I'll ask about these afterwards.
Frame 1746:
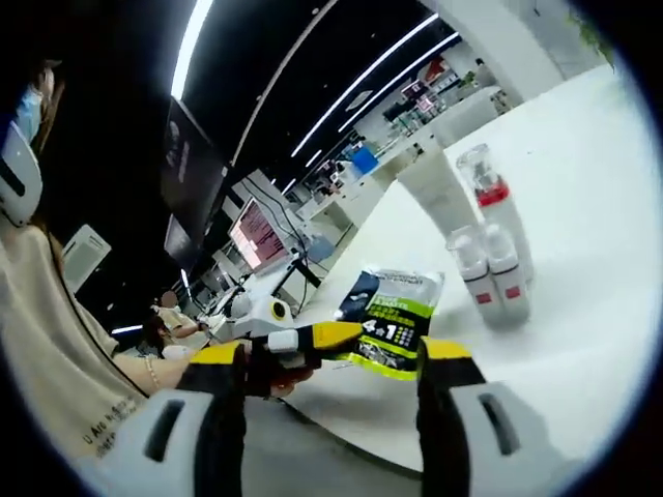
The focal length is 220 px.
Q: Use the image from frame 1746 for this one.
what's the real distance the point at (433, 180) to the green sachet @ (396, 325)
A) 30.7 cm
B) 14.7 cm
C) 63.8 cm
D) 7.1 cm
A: B)
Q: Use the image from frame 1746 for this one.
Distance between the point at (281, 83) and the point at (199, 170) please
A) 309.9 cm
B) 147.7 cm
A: A)
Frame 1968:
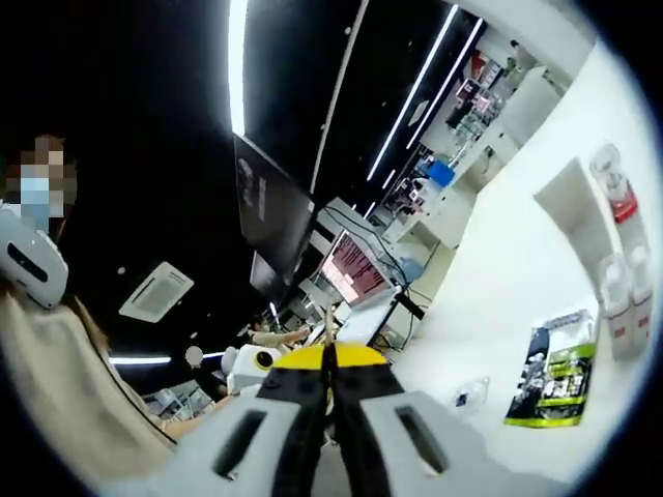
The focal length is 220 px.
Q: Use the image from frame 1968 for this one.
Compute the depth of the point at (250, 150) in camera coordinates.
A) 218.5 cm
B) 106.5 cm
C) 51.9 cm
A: C)
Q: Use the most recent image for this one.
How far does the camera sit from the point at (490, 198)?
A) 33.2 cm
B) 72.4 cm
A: B)
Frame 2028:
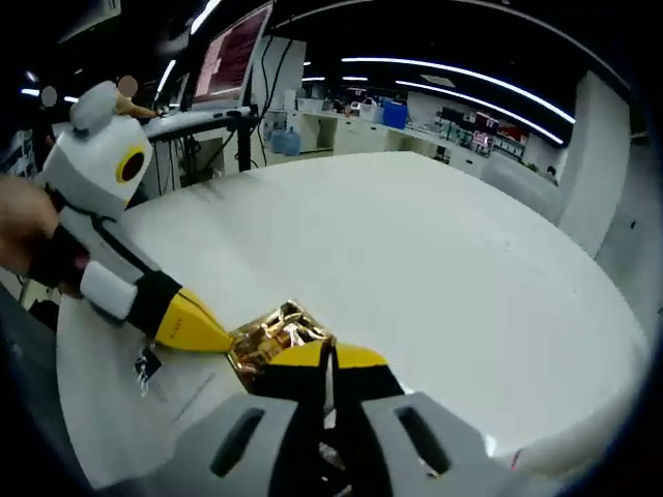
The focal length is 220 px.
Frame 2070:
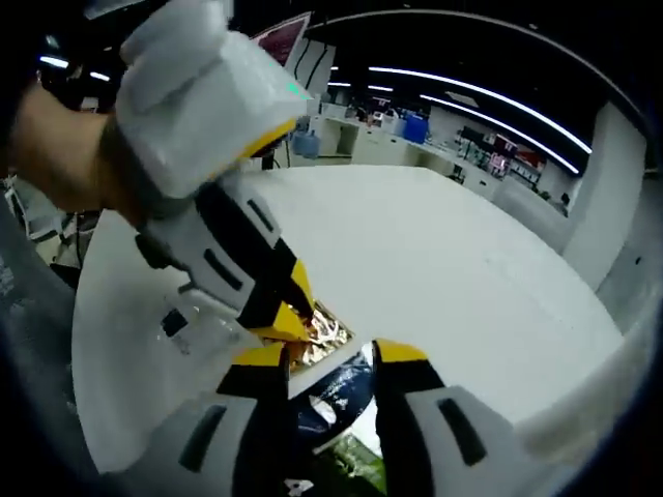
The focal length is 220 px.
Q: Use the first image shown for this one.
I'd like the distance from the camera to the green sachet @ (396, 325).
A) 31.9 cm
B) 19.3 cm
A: B)
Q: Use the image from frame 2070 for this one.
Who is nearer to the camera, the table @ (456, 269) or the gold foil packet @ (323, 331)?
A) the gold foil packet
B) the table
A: A)
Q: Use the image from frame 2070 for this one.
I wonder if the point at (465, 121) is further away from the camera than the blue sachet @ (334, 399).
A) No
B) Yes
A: B)
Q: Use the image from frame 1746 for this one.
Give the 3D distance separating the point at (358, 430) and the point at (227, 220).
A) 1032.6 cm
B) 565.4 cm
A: B)
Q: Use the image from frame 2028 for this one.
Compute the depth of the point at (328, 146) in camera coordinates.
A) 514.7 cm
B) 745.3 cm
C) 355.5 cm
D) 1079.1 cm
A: C)
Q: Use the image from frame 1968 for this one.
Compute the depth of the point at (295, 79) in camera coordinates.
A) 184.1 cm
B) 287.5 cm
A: A)
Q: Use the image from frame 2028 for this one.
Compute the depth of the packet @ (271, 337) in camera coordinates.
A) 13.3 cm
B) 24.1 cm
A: A)
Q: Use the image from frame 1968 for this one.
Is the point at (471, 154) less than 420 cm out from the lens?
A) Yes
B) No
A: A)
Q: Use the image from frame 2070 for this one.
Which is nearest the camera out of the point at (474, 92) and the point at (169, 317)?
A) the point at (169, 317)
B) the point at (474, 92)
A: A)
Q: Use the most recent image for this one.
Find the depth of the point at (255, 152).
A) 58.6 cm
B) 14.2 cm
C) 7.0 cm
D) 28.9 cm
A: C)
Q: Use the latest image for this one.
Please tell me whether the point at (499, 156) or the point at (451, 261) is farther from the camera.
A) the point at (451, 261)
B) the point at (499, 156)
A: B)
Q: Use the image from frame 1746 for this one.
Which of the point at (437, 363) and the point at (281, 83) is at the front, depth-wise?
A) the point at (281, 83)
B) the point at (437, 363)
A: B)
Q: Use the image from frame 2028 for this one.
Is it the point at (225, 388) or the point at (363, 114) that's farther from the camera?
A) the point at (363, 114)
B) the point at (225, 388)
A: A)
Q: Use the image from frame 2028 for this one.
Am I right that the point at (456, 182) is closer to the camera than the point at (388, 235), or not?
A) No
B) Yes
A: A)
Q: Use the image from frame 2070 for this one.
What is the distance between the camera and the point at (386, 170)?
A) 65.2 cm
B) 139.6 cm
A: A)
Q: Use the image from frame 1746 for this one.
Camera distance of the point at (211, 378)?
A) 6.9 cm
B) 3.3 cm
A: A)
